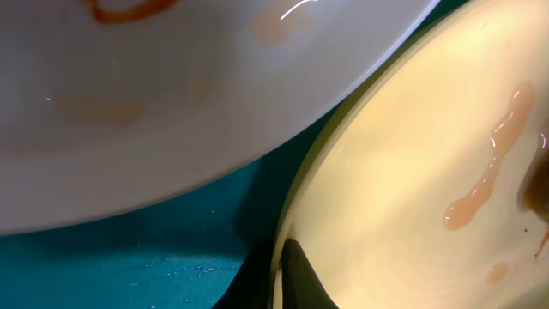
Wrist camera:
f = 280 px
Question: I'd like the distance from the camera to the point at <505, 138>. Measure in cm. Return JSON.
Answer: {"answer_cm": 9.8}

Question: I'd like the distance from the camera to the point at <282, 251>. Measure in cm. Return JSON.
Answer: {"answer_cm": 8.6}

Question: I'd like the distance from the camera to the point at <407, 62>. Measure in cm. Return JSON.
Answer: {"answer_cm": 7.4}

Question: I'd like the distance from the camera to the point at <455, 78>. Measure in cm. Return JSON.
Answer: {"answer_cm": 8.1}

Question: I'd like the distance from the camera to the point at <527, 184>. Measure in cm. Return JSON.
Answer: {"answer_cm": 11.3}

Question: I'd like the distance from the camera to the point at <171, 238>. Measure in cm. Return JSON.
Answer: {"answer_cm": 8.4}

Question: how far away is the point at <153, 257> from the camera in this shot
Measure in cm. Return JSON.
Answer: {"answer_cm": 8.5}

